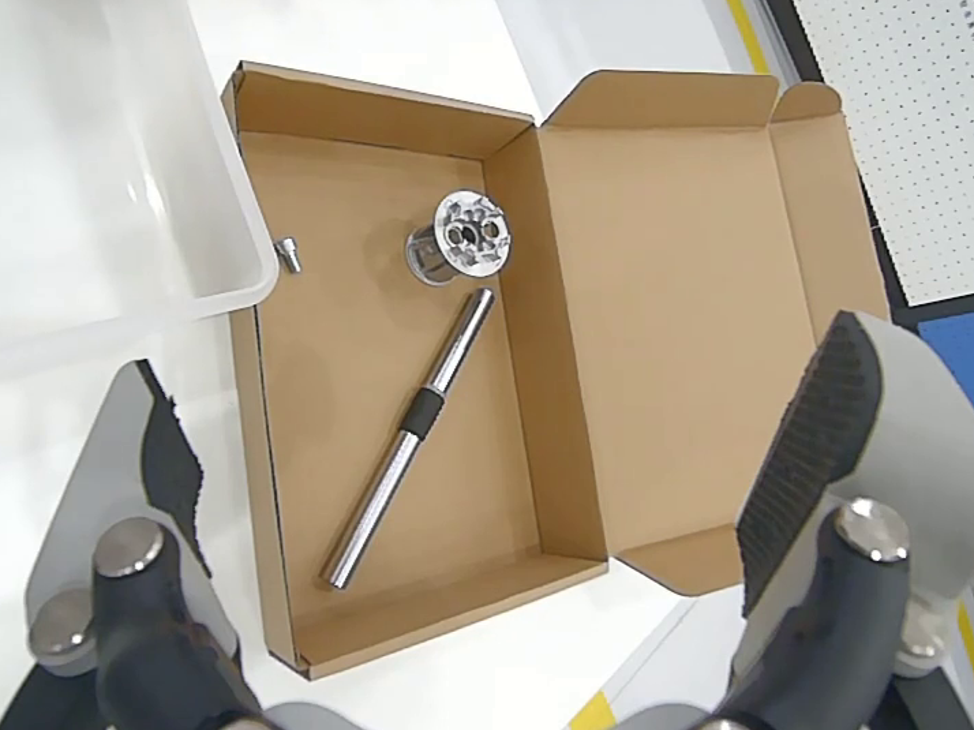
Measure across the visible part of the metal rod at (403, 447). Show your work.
True size ≈ 21.1 cm
Edges: (330, 584), (488, 289)
Size in pixels = √((488 - 330)² + (584 - 289)²) = 335 px
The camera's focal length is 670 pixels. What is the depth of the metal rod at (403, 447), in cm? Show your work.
Distance = focal length · true size / size in pixels = 670 · 21.1 / 335 = 42.2 cm
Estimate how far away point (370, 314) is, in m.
0.436
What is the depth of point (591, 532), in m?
0.443
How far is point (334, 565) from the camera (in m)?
0.388
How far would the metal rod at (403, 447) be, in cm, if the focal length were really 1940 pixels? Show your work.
Distance = focal length · true size / size in pixels = 1940 · 21.1 / 335 = 122.2 cm
